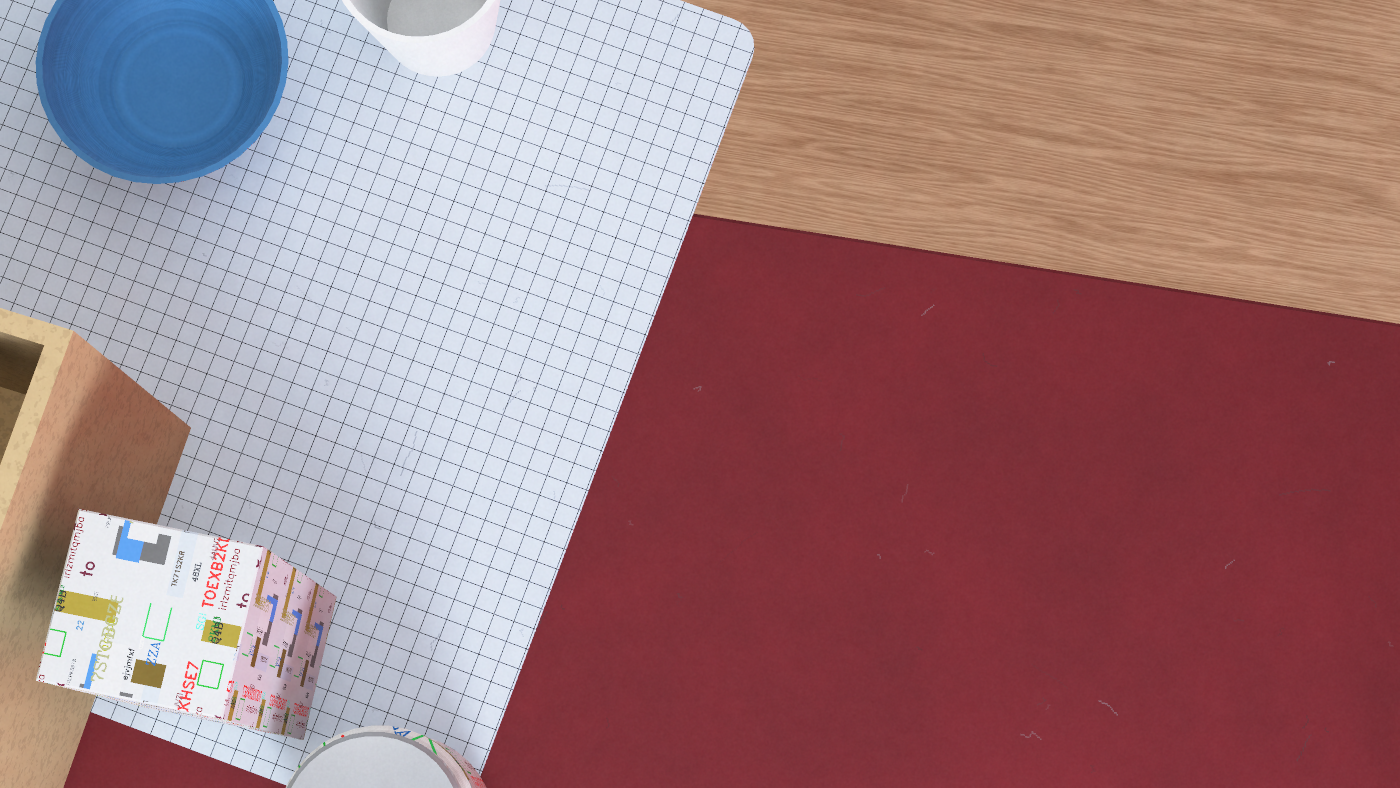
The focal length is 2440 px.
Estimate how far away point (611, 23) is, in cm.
117.7
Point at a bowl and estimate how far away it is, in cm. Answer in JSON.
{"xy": [161, 82], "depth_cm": 116.6}
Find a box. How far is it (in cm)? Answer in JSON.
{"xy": [187, 625], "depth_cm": 92.7}
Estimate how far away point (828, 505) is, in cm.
113.6
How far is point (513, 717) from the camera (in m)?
1.118
